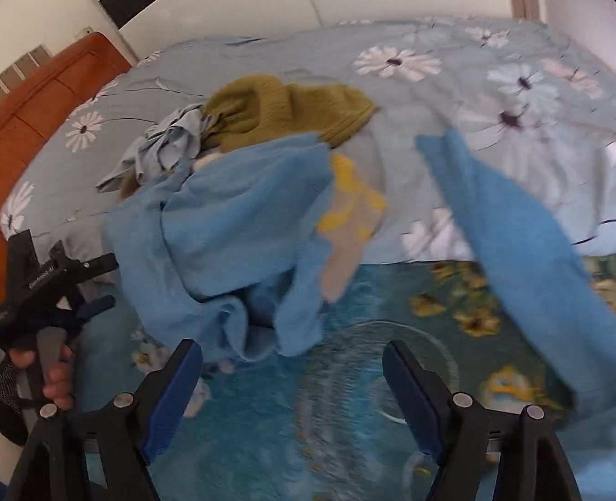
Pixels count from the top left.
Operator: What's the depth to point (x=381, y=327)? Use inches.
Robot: The depth is 9.8 inches.
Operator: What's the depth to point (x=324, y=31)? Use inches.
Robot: The depth is 28.9 inches.
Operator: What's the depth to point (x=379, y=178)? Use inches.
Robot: The depth is 11.4 inches.
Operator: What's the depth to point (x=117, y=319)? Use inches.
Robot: The depth is 14.9 inches.
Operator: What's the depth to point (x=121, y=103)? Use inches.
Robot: The depth is 26.3 inches.
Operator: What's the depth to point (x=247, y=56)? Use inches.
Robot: The depth is 31.3 inches.
